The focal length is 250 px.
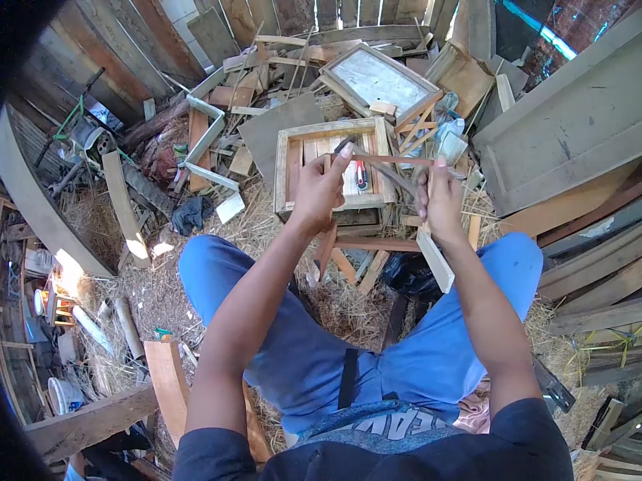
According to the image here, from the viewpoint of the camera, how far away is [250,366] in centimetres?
38.4

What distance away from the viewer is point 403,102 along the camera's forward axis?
618 millimetres

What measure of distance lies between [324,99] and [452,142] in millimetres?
570

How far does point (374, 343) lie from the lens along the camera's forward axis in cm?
73.6

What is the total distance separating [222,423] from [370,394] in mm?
264

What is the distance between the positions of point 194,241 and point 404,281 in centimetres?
56.5

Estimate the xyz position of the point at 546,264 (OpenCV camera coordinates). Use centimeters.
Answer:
(77.4, 7.9, 58.7)

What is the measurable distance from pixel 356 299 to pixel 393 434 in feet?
1.645

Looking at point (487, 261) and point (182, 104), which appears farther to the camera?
point (182, 104)

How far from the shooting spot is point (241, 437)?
0.211m

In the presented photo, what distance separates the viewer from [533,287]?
0.320 m

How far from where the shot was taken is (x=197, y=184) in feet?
3.152

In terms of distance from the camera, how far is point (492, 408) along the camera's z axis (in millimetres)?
221

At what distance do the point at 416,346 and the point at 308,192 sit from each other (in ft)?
1.104

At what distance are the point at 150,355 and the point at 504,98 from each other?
4.410 ft

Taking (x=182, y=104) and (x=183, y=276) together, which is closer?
(x=183, y=276)

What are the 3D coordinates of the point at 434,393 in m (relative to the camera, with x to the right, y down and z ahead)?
(0.203, 0.288, 0.361)

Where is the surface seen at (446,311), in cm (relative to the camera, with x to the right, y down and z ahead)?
(23.9, 13.8, 41.7)

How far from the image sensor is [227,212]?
3.101 feet

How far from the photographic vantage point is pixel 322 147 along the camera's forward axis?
648 mm
